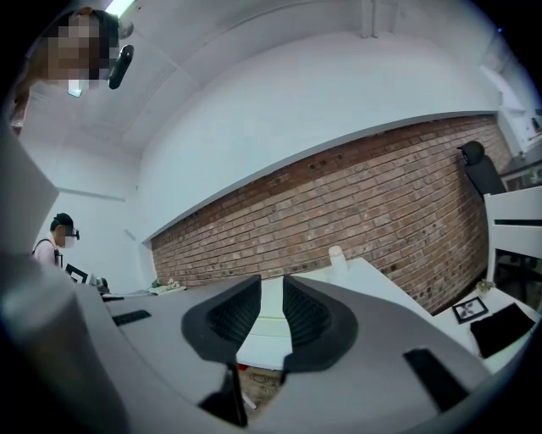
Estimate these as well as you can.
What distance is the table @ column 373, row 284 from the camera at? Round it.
Close to 34 cm.

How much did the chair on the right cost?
Can't tell from the photo.

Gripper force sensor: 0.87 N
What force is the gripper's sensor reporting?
0.87 N

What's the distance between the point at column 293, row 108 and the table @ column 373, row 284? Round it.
Roughly 104 cm in a straight line.

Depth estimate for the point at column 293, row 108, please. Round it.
Its depth is about 71 cm.

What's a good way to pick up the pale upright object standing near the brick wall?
Grip it gently around its sides and lift it straight up, keeping it upright in case it holds something.

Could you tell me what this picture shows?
It's a wide-angle view from a gripper in a room with a brick and white wall, pale work surfaces, a chair and people at the left.

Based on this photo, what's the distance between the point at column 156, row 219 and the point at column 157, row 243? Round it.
Estimated: 48 cm.

